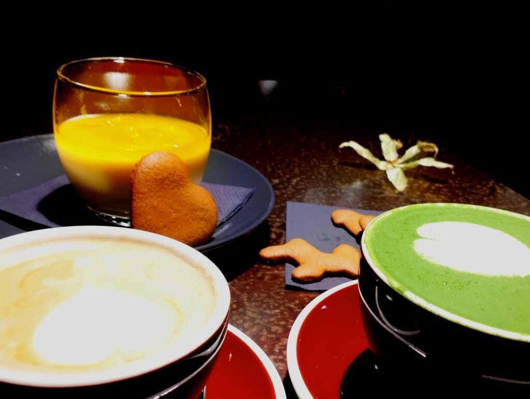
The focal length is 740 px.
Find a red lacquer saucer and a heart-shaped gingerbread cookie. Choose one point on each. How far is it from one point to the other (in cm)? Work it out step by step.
Red lacquer saucer: at (244, 371), depth ≈ 30.3 cm
Heart-shaped gingerbread cookie: at (170, 201), depth ≈ 38.9 cm
Difference in the image plane ≈ 8.1 cm
Depth difference = 38.9 - 30.3 = 8.6 cm
Straight-line distance = √(difference in the image plane² + depth difference²) = √(8.1² + 8.6²) = 11.8 cm
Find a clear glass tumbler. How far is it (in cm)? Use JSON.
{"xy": [126, 124], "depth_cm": 43.6}
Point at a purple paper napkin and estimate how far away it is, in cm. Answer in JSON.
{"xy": [317, 237], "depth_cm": 43.7}
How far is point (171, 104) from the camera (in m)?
0.429
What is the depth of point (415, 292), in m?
0.280
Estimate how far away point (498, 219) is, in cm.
33.3
